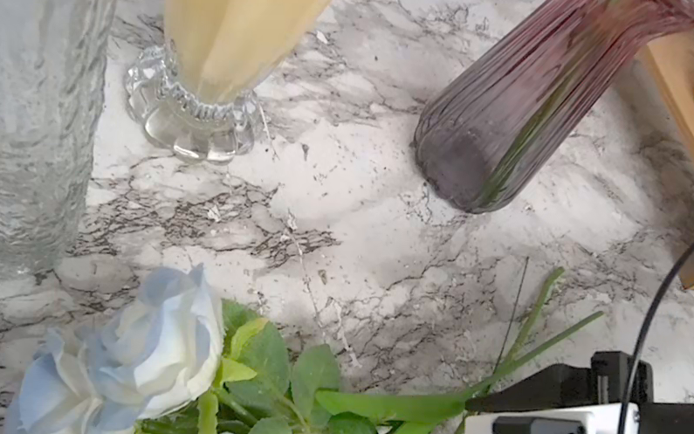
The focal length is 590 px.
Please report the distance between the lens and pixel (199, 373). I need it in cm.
approximately 24.1 cm

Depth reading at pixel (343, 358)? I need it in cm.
approximately 37.6 cm

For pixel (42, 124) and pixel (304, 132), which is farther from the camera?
pixel (304, 132)

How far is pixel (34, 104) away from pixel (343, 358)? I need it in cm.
approximately 23.2 cm

